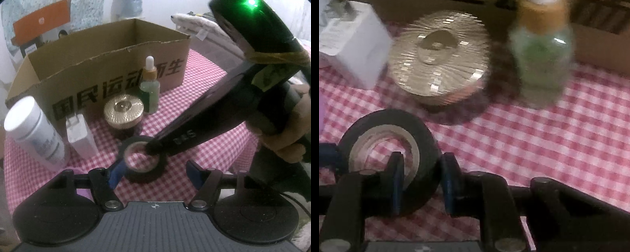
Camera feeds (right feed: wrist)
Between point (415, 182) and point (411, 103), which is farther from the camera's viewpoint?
point (411, 103)

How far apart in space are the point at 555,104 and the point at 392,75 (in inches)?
3.73

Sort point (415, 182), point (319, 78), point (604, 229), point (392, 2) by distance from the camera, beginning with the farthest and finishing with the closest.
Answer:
point (319, 78) → point (392, 2) → point (415, 182) → point (604, 229)

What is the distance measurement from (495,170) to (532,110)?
41 millimetres

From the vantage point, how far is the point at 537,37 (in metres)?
0.12

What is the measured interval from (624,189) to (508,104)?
8.6 centimetres

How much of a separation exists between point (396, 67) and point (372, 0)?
0.263 ft

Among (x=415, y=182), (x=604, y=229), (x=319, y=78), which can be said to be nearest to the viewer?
(x=604, y=229)

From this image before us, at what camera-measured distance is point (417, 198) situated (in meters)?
0.14

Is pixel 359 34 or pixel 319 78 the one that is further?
pixel 319 78

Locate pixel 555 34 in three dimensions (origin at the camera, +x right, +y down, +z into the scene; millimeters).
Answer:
(35, -38, 120)

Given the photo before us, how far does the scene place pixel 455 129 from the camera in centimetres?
18.1

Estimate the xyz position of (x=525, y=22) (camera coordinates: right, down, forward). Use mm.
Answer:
(22, -42, 118)

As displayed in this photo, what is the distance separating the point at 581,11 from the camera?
0.14 metres

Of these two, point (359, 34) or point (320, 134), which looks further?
point (320, 134)

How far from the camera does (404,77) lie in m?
0.15

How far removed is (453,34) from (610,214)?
4.63 inches

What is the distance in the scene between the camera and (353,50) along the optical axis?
0.559 ft

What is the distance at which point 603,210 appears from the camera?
0.08m

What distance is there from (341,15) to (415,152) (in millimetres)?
105

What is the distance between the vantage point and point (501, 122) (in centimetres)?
17.7

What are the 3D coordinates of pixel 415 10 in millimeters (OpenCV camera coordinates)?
(-39, -79, 191)

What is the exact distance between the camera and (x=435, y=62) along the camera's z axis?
0.491 ft
